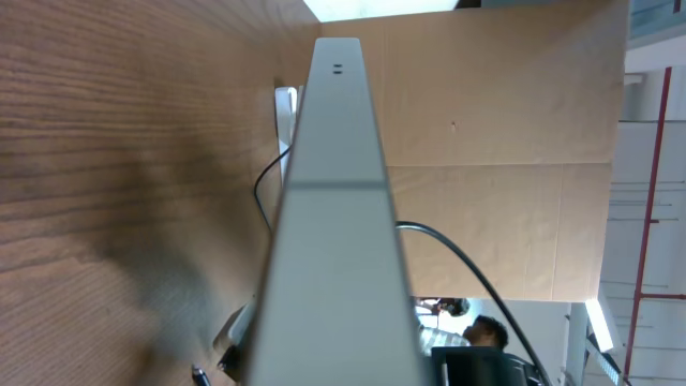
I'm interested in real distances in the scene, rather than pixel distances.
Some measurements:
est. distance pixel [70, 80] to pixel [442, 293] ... 41 inches
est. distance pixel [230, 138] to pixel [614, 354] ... 158 inches
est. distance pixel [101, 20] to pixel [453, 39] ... 34 inches
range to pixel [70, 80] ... 8 inches
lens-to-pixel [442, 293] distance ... 42 inches
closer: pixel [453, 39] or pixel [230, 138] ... pixel [230, 138]
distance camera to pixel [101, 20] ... 9 inches
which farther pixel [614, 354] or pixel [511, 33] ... pixel [614, 354]
